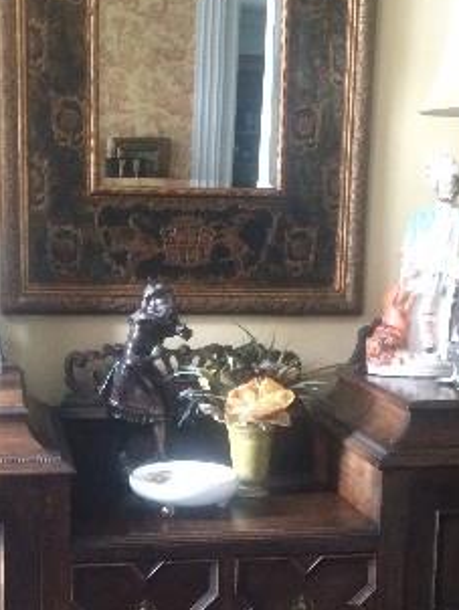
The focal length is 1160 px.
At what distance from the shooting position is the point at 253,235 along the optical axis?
88.5 inches

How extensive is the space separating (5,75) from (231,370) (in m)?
0.67

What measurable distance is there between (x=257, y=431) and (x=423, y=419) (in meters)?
0.31

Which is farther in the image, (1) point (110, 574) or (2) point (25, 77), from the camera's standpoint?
(2) point (25, 77)

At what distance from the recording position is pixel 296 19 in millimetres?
2220

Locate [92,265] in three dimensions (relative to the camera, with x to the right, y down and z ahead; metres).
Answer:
(-0.26, -0.07, 2.19)

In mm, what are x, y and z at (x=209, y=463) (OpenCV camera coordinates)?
(-36, 281, 2031)

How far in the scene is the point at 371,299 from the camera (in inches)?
91.8

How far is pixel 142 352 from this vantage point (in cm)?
200

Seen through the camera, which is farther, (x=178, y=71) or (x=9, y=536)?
(x=178, y=71)

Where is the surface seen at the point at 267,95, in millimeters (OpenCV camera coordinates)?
(72, -390, 2224)

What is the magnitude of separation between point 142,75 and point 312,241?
1.46 feet

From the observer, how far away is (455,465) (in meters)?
1.81

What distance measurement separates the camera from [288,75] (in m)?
2.22

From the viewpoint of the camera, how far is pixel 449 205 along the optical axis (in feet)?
7.09

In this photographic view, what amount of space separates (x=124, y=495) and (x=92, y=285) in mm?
425

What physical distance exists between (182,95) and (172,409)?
23.1 inches

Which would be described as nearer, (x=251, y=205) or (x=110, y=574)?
(x=110, y=574)

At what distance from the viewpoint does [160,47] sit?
7.13ft

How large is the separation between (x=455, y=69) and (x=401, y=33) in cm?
33

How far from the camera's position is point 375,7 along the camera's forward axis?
224 centimetres
